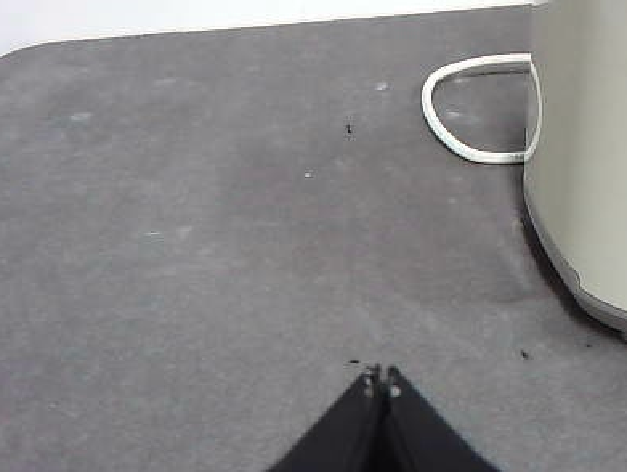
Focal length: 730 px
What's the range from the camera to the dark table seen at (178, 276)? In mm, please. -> 387 mm from the camera.
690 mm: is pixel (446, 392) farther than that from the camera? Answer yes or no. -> No.
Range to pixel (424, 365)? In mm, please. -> 308 mm, roughly.
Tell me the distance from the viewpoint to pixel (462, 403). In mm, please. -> About 287 mm from the camera.
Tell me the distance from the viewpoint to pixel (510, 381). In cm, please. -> Roughly 29.3 cm.
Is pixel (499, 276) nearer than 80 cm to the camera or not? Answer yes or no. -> Yes.
